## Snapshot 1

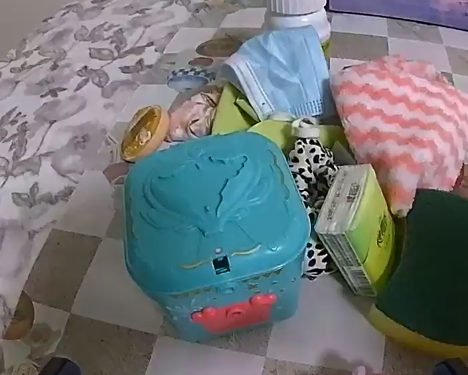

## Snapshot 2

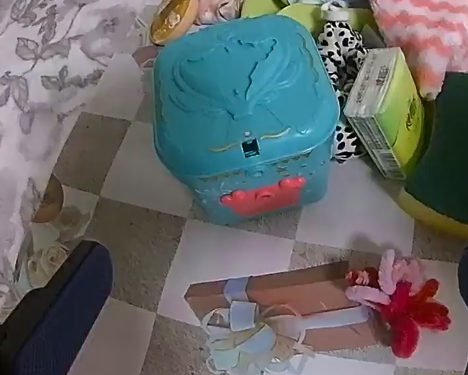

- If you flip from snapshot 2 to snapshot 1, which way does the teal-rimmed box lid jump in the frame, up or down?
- Down.
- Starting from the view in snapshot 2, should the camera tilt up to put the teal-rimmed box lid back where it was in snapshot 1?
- Yes.
